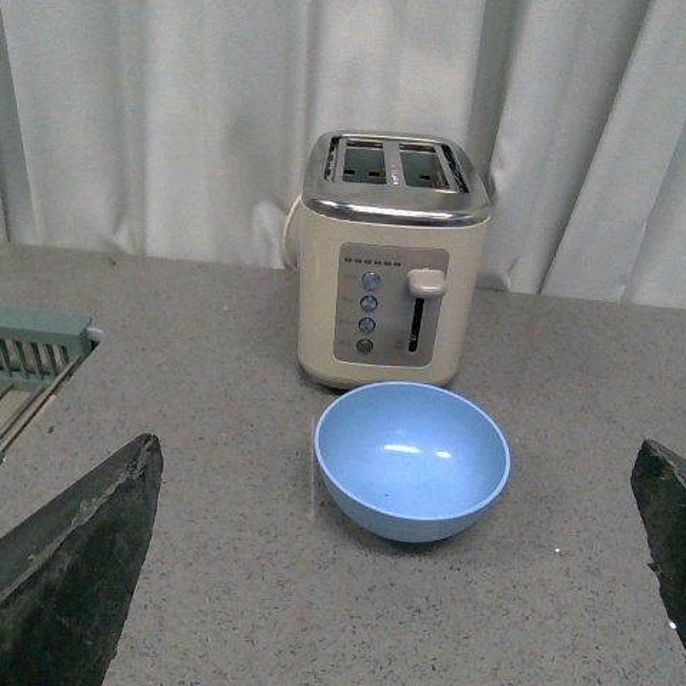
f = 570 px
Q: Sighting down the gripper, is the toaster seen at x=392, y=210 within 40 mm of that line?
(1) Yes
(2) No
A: (2)
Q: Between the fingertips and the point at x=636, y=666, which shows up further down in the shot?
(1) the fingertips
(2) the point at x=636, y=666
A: (2)
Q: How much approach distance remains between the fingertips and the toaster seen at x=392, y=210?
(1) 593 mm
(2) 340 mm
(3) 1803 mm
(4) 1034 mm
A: (2)
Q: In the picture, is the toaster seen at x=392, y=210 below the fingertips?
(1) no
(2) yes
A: (1)
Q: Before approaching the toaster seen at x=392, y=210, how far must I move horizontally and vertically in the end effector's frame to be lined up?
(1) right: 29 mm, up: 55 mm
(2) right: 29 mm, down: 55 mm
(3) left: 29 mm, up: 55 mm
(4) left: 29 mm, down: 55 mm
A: (2)
